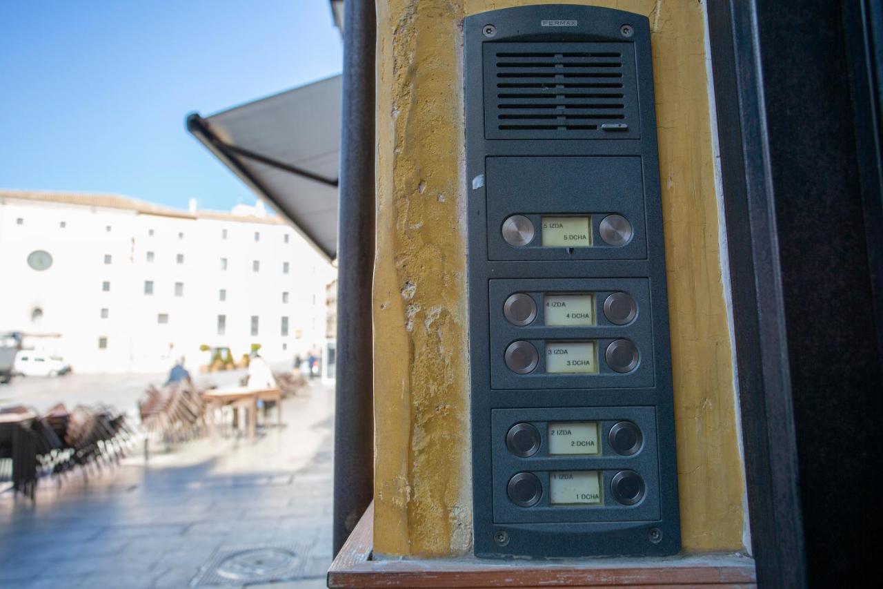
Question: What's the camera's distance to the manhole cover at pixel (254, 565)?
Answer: About 14.6ft from the camera.

